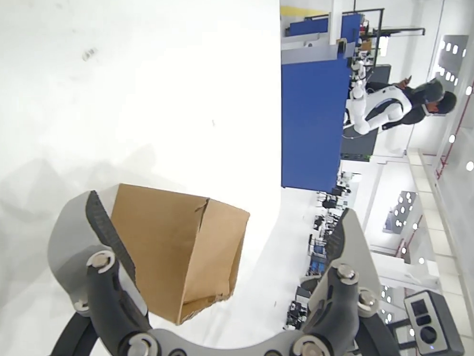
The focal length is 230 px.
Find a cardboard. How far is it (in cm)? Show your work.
Location: (185, 242)
Edges: (160, 316), (184, 193)
Span in pixels = sqrt((184 - 160)**2 + (316 - 193)**2) = 125 px
Physical span ~ 7.9 cm
Distance = focal length * physical span / span in pixels = 230 * 7.9 / 125 = 14.5 cm
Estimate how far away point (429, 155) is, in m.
5.78
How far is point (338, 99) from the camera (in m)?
0.90
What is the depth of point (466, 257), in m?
4.46
